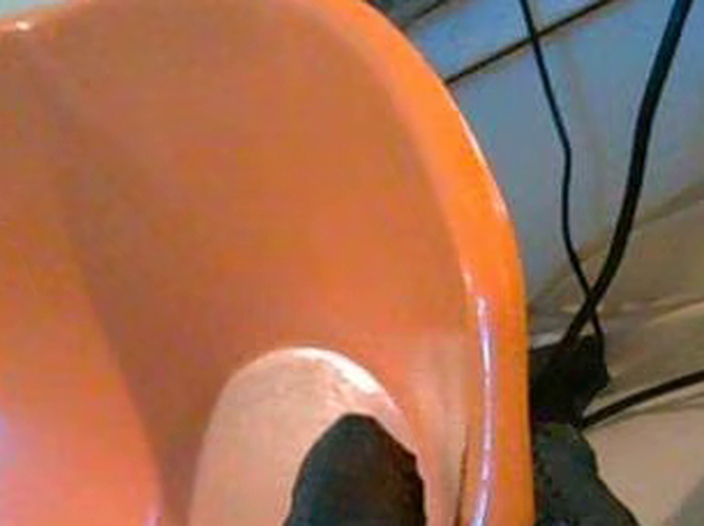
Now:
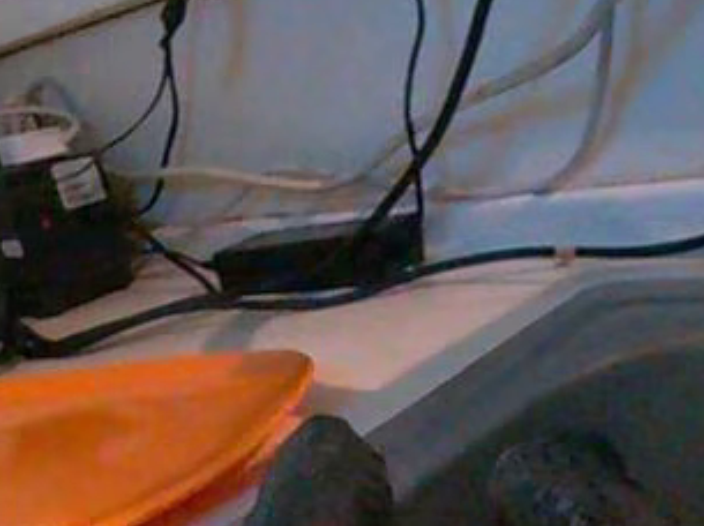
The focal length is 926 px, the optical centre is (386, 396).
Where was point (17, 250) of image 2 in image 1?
hidden
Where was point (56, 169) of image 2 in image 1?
hidden
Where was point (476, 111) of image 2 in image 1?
[642, 226]
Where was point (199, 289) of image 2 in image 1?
hidden
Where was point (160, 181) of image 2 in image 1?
hidden
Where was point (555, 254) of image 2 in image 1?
out of view
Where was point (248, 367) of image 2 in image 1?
out of view
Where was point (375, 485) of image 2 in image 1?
on the gripper
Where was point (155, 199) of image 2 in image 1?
hidden
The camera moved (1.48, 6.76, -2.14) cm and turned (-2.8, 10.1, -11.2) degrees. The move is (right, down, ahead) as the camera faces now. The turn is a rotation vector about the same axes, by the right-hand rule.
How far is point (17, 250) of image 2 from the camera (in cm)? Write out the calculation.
Match in image 1: hidden, so can't triangulate
Depth by eye ~ 68.0 cm
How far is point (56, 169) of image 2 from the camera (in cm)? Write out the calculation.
Match in image 1: hidden, so can't triangulate
Depth by eye ~ 69.0 cm
